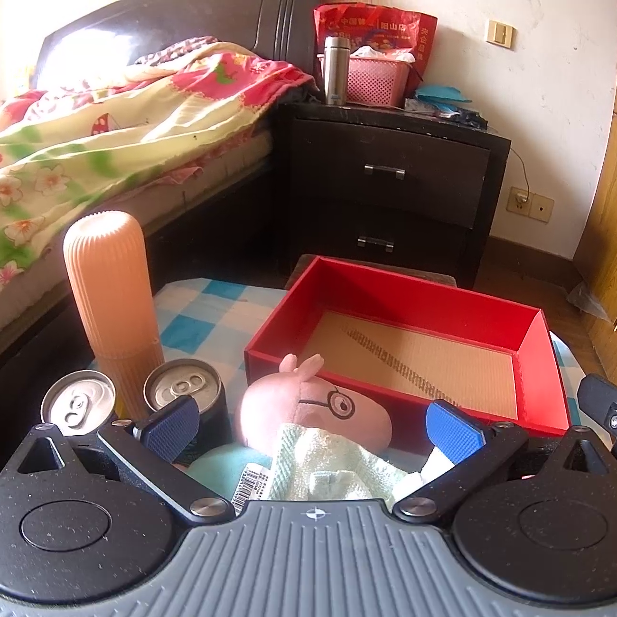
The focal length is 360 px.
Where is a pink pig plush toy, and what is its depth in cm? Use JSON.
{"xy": [291, 395], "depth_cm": 21.3}
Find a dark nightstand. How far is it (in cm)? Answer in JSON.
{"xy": [388, 187], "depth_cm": 75.4}
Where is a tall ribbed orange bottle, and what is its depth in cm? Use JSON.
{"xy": [103, 247], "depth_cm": 18.3}
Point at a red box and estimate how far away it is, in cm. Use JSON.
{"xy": [499, 326], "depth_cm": 38.4}
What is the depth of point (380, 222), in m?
0.818
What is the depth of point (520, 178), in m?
0.970
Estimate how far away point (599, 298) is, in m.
0.826
